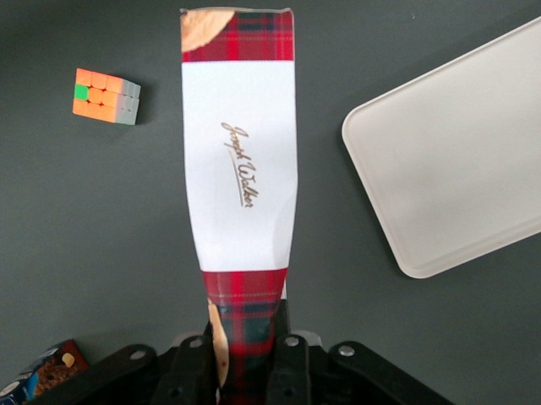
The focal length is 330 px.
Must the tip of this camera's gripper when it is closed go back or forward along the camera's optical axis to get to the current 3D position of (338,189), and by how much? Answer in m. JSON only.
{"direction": "forward", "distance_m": 0.297}

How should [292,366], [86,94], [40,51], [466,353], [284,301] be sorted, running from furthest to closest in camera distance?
[466,353]
[40,51]
[86,94]
[284,301]
[292,366]

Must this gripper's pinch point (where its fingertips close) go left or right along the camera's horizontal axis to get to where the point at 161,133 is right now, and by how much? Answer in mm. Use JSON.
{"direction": "left", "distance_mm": 146}

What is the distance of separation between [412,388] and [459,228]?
0.432 meters

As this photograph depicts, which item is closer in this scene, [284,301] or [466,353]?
[284,301]

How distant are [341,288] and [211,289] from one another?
40.8 centimetres

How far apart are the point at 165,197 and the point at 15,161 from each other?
0.755ft

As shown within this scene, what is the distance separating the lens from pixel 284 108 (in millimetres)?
109

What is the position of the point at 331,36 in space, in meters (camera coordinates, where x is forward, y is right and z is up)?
(0.420, 0.076, 0.220)

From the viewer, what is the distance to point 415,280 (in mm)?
481

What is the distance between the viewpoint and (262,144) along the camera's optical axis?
110mm

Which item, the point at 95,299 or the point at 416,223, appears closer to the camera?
the point at 416,223

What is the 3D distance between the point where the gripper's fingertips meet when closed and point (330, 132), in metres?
0.334

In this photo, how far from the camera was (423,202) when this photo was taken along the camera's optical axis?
0.455 meters

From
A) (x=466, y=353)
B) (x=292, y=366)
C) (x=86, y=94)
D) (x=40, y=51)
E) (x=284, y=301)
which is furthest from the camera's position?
(x=466, y=353)

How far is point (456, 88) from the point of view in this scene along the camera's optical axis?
0.422 meters

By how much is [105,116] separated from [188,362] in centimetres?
38.8

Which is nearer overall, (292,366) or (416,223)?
(292,366)

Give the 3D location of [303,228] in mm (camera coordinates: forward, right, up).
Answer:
(475, 43, -31)

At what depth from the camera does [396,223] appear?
463mm

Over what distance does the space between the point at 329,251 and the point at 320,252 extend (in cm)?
1.2

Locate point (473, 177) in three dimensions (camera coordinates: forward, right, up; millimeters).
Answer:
(444, 273, 40)

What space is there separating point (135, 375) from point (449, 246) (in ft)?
1.537

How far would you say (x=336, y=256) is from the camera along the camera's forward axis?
48.1 centimetres

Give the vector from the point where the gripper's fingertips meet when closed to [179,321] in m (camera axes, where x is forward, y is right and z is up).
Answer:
(0.358, -0.137, -0.130)

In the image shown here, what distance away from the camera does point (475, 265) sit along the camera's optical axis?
18.52 inches

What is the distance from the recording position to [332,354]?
0.355ft
